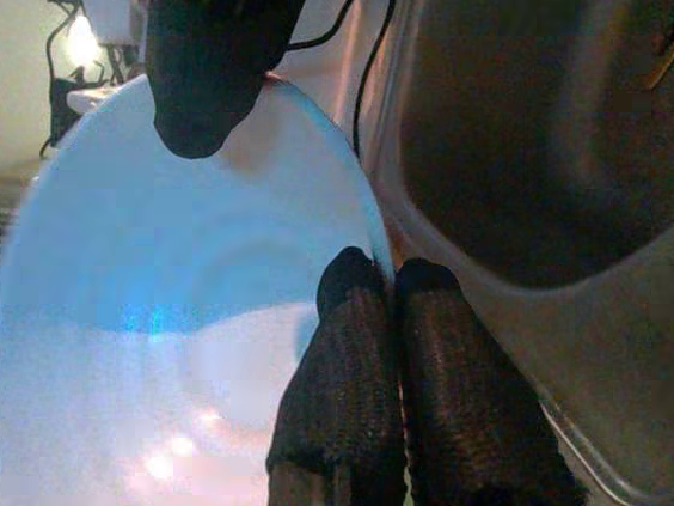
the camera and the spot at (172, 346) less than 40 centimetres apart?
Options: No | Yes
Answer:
Yes
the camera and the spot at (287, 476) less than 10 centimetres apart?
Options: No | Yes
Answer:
Yes
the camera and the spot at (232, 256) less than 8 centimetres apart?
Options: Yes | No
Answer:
No
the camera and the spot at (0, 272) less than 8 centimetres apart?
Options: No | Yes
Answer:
No
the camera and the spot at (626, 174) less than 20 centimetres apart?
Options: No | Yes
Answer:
No
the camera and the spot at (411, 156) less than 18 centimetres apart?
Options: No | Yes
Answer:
No
